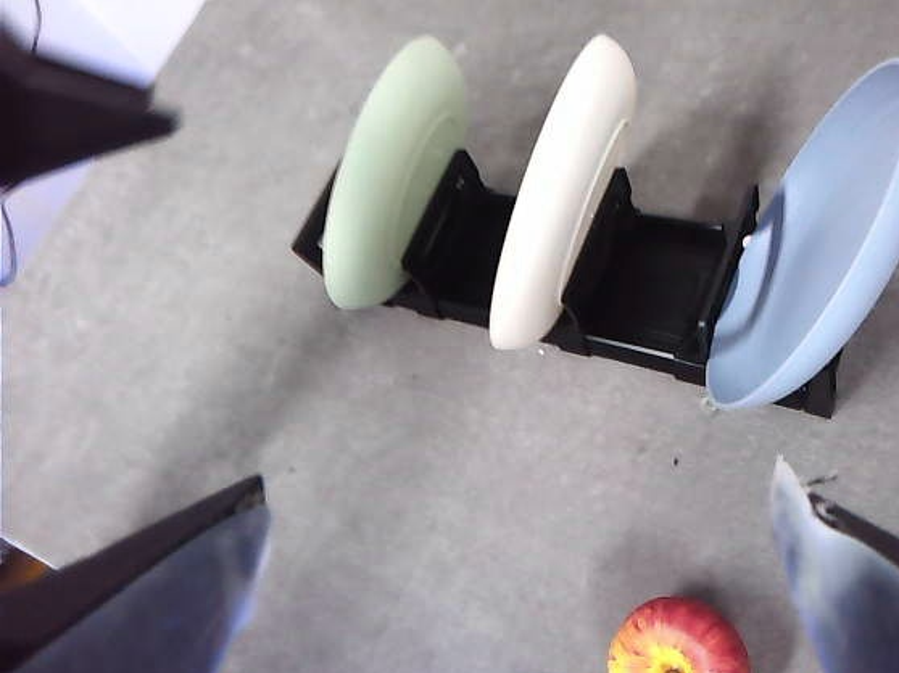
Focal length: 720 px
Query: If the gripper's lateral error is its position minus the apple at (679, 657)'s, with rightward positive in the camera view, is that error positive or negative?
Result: negative
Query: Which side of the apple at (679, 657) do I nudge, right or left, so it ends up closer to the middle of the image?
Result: right
